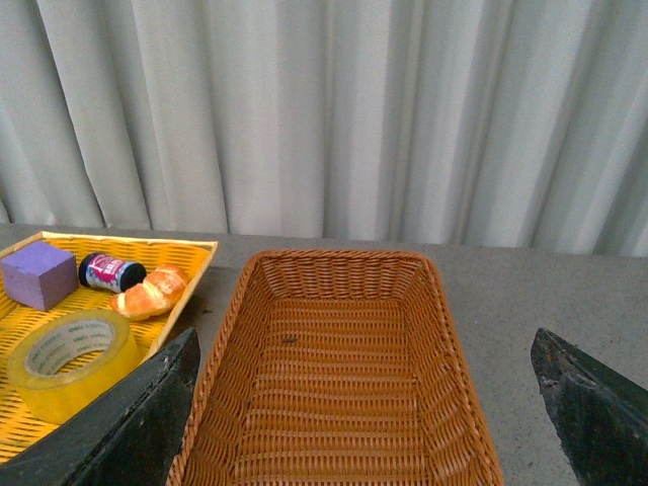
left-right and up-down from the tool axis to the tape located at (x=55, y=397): left by 25.3 cm, then down by 23.0 cm
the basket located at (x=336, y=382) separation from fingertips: 34.6 cm
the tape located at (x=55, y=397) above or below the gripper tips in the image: below
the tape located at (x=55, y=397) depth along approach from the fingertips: 16.9 cm
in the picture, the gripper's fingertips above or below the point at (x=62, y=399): above
